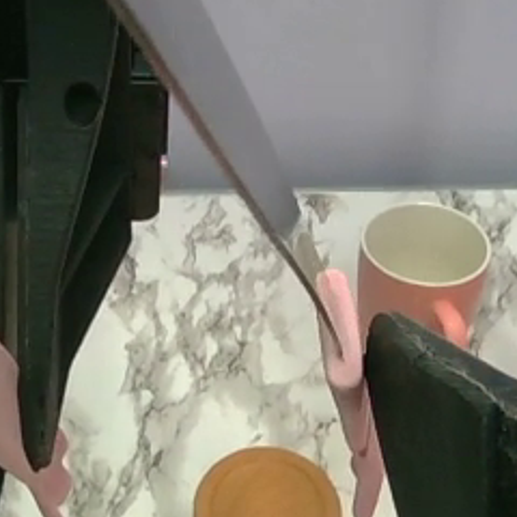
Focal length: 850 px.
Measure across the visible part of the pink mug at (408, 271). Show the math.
Physical span ≈ 7.6 cm
Edge pixels: (361, 266), (485, 279)
Span in pixels = √((485 − 361)² + (279 − 266)²) = 125 px
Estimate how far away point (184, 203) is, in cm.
76.9
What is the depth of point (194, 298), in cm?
67.5
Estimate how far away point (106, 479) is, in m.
0.56
